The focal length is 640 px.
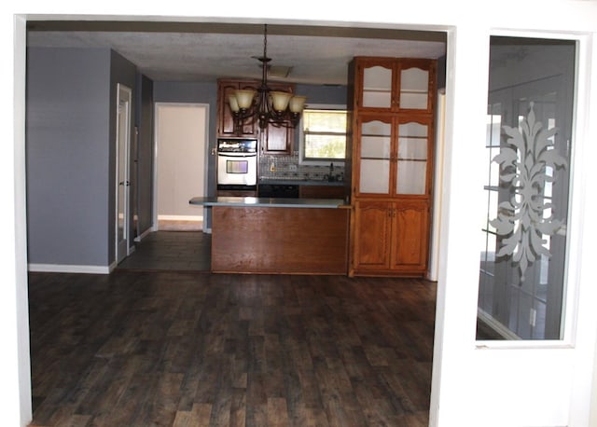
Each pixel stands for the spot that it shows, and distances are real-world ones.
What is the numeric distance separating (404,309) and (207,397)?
8.32ft

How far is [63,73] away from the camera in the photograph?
6.75 m

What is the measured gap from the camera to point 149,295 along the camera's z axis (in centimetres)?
596

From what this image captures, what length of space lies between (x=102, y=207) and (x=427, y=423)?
4.67 meters

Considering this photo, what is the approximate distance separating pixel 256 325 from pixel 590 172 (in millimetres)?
2810

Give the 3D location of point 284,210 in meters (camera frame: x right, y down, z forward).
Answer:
(-0.15, -0.04, 7.09)

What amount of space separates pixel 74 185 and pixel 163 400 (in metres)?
3.98

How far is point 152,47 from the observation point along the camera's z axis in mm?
6750

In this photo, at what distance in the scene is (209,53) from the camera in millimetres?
7082

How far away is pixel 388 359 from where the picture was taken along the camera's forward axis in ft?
14.0

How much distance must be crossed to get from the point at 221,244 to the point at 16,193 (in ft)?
13.9

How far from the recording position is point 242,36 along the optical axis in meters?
6.05

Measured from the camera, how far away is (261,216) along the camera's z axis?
23.3ft

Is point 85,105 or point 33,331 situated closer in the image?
point 33,331

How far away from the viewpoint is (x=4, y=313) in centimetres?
296

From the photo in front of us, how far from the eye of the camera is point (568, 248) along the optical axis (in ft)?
10.3

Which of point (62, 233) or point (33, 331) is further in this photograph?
point (62, 233)

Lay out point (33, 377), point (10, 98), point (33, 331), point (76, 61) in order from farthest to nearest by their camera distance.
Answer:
point (76, 61) > point (33, 331) > point (33, 377) > point (10, 98)

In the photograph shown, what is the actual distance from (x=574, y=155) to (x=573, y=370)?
106cm

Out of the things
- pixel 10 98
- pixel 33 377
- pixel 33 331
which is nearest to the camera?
pixel 10 98

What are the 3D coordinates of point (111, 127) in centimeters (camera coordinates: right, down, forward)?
(-201, -93, 688)

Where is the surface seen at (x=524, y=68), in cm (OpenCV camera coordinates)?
(110, -70, 311)

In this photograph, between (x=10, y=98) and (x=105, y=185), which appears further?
(x=105, y=185)
